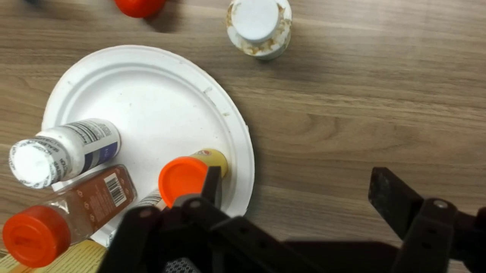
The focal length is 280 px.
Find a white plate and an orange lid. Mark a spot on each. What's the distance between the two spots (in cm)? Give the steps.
White plate: at (134, 85), depth ≈ 27.1 cm
Orange lid: at (36, 231), depth ≈ 20.1 cm
Difference in the image plane ≈ 12.6 cm
Depth difference = 27.1 − 20.1 = 7.0 cm
Distance = √(difference in the image plane² + depth difference²) = √(12.6² + 7.0²) = 14.4 cm
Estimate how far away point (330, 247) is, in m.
0.093
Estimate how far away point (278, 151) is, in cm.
26.9
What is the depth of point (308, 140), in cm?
26.2
